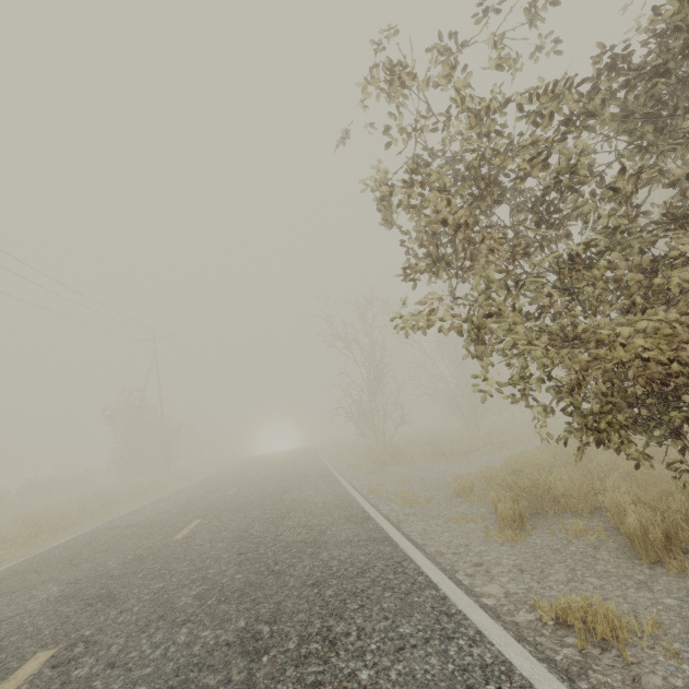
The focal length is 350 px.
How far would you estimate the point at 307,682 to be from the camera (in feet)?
7.41

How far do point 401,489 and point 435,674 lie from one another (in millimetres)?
7053

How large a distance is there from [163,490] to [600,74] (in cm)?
2221

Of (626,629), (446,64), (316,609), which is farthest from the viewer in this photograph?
(316,609)

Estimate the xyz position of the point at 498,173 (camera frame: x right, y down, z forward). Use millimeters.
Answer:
(1501, -1670, 3404)

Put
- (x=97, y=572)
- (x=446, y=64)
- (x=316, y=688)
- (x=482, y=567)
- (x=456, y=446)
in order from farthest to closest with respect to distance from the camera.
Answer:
(x=456, y=446) > (x=97, y=572) > (x=482, y=567) > (x=446, y=64) > (x=316, y=688)

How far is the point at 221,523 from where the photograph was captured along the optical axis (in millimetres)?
7143

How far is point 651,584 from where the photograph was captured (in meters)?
3.14

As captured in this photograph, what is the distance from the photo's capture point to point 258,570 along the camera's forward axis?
4.29 meters

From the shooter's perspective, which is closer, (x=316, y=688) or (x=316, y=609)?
(x=316, y=688)

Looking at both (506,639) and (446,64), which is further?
(446,64)

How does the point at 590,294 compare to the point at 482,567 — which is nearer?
the point at 590,294

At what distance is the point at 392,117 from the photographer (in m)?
3.64

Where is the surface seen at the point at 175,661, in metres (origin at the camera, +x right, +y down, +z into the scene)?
(-1.29, 2.41, 2.67)

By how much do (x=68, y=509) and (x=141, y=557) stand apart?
42.3ft

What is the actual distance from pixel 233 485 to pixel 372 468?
5454mm

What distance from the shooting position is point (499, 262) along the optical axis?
3712 millimetres

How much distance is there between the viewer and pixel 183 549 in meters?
5.64

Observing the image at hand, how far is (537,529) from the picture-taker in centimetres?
488

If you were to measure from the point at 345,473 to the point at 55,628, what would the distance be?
1074cm

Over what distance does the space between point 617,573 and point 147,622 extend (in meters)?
4.56

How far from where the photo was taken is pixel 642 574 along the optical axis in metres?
3.32

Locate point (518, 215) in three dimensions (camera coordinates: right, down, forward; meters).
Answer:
(1.98, -1.47, 3.99)
